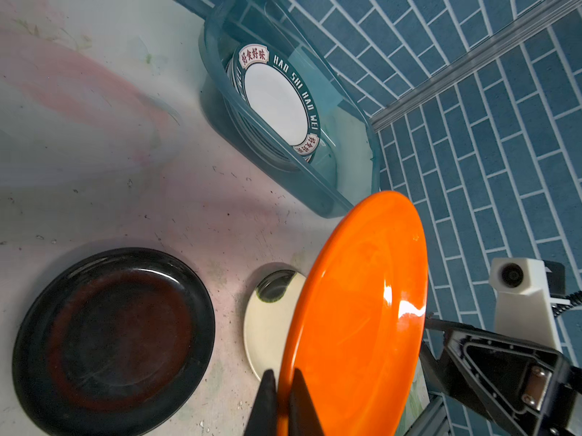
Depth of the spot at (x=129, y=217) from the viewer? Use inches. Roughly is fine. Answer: The camera is 10 in from the spot at (x=129, y=217).
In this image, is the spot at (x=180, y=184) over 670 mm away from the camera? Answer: no
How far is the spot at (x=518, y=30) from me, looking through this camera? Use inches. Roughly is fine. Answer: About 23 in from the camera.
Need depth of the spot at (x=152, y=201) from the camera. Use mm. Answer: It's about 269 mm away.
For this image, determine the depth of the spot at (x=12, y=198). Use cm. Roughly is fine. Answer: Its depth is about 19 cm.
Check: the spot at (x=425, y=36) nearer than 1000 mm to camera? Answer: yes
